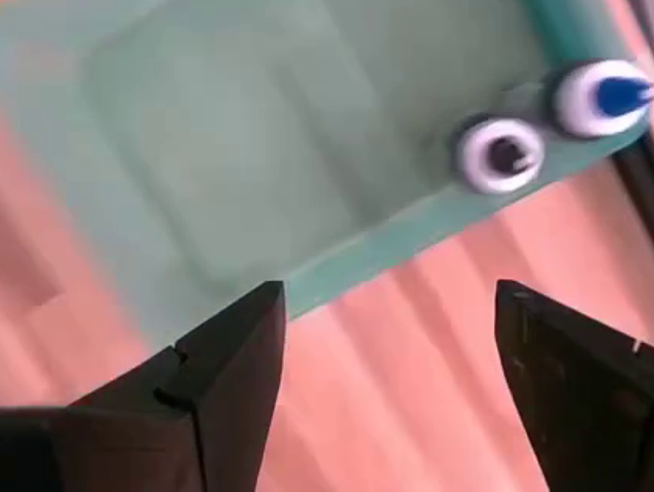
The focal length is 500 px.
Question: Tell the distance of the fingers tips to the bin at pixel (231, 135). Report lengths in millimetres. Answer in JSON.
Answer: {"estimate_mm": 204}

